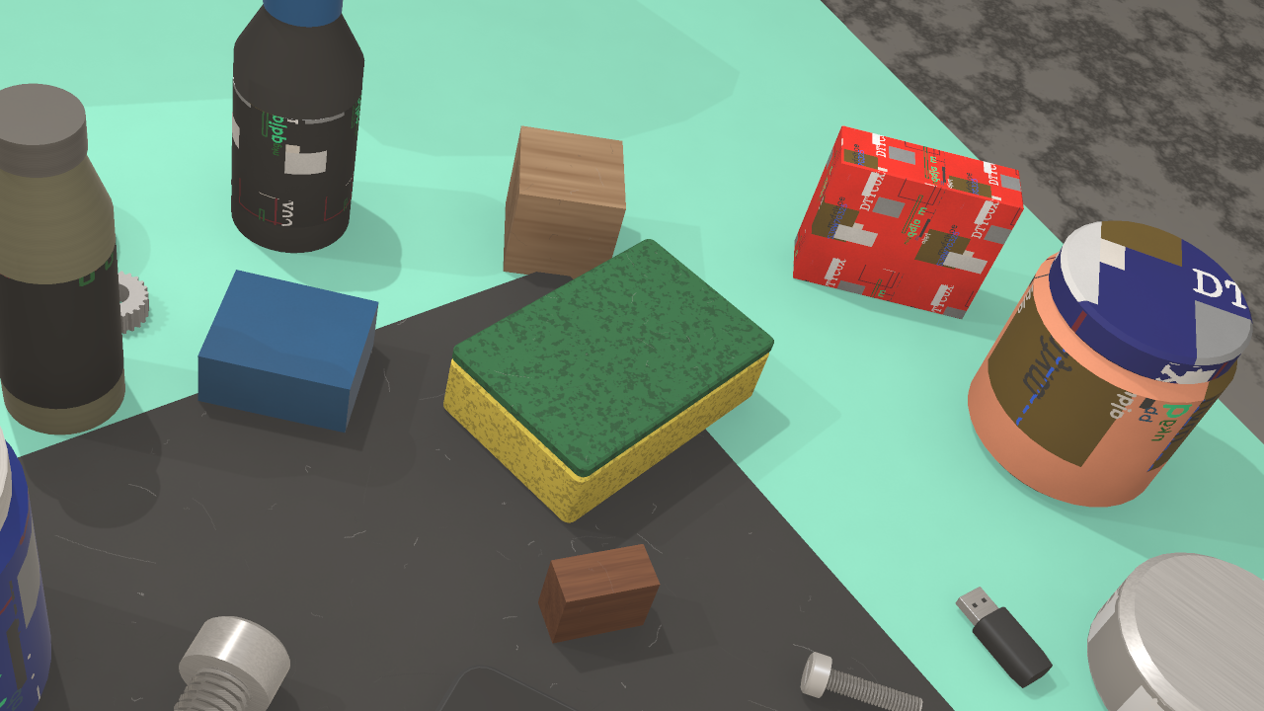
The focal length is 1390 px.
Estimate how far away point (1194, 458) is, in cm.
63.6
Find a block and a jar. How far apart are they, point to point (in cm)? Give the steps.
Block: at (563, 202), depth ≈ 59.2 cm
Jar: at (1108, 362), depth ≈ 54.4 cm
Offset across the image ≈ 22.5 cm
Depth offset = 59.2 - 54.4 = 4.8 cm
Total distance = √(offset across the image² + depth offset²) = √(22.5² + 4.8²) = 23.0 cm
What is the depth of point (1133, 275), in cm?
56.0
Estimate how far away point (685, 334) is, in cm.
56.3
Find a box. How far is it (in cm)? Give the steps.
Pixel: (906, 222)
Edge pixels: (811, 200), (1001, 248)
Size in pixels = √((1001 - 811)² + (248 - 200)²) = 196 px
True size ≈ 8.9 cm
Depth = focal length · true size / size in pixels = 1390 · 8.9 / 196 = 63.1 cm
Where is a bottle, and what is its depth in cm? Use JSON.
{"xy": [55, 268], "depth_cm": 45.2}
